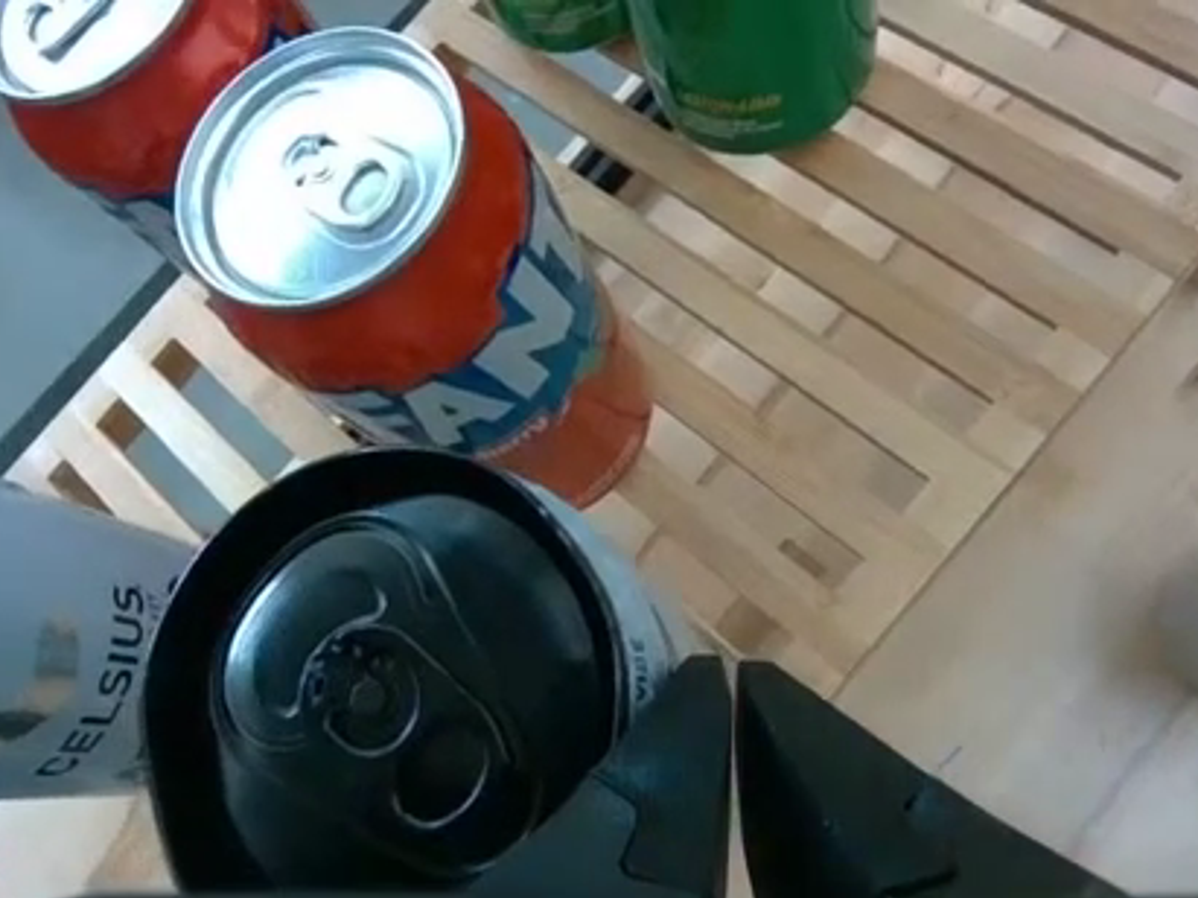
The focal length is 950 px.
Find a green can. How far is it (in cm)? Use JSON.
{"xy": [762, 62], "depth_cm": 23.5}
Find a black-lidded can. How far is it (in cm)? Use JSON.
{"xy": [418, 651], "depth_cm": 11.0}
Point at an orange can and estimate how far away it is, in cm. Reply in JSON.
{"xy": [106, 71], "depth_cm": 17.5}
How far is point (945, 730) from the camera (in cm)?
38.5
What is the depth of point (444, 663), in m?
0.11
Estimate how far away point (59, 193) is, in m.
1.71
